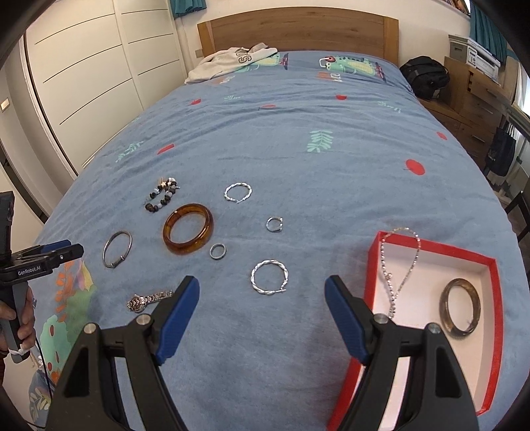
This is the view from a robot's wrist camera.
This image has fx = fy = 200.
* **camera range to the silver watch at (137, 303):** 21.2 centimeters
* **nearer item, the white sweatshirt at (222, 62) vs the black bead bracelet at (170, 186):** The black bead bracelet
